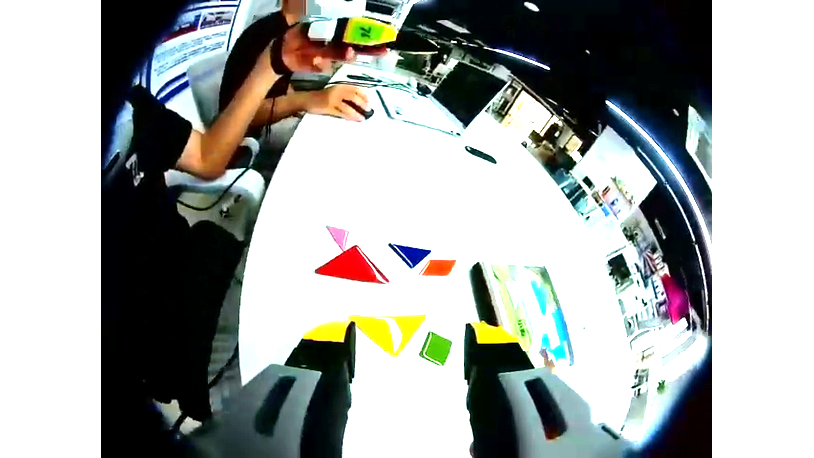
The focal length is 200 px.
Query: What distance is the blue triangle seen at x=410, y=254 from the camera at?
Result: about 10 in
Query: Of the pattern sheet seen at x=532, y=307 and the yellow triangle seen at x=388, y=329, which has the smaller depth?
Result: the yellow triangle
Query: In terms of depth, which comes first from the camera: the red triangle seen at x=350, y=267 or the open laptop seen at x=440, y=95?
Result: the red triangle
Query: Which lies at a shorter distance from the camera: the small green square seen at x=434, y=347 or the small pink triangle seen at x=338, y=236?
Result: the small green square
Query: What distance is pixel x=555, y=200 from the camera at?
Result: about 27 in
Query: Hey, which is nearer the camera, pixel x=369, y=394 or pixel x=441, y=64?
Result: pixel x=369, y=394
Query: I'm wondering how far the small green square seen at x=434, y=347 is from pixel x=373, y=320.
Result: about 3 in
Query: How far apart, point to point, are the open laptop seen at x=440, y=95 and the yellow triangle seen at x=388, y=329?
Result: about 33 in
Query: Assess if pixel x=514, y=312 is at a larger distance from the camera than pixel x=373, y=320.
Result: yep
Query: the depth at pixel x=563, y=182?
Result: about 135 in
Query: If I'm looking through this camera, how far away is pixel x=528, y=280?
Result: about 11 in
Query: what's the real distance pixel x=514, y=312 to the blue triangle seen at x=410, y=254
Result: about 6 in
